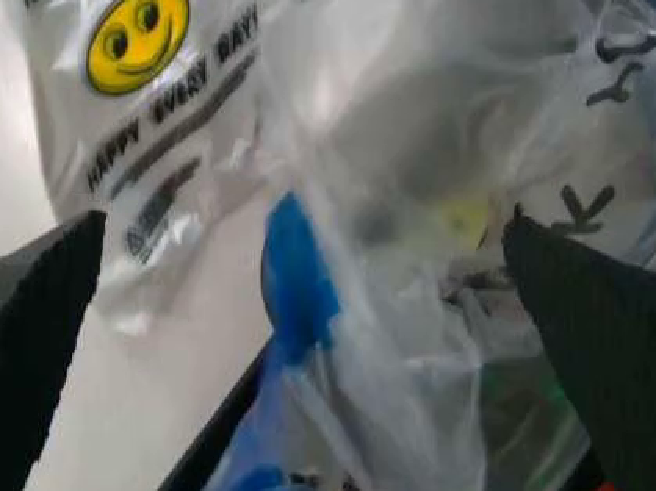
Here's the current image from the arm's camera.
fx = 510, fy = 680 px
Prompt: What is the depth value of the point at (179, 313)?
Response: 0.533 m

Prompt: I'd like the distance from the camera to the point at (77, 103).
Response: 0.428 m

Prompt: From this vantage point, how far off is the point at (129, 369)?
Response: 0.503 m

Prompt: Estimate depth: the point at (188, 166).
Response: 0.499 m

